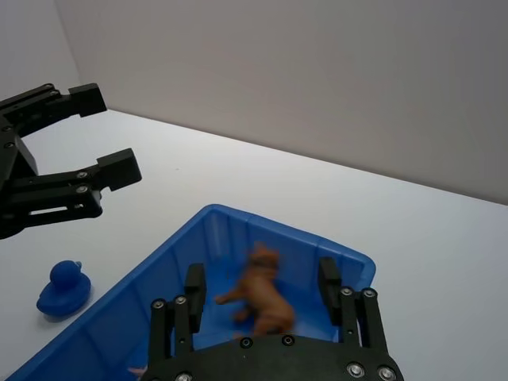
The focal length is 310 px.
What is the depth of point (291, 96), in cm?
52.1
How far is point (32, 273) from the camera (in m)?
0.36
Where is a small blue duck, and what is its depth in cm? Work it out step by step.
Pixel: (64, 290)
Edge pixels: (49, 282), (88, 300)
Span in pixels = √((88 − 49)² + (300 − 282)²) = 43 px
Actual span ≈ 4.3 cm
Distance from the camera = focal length × actual span / span in pixels = 310 × 4.3 / 43 = 31.0 cm
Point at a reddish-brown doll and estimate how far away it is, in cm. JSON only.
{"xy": [262, 300], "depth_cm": 27.8}
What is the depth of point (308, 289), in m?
0.32
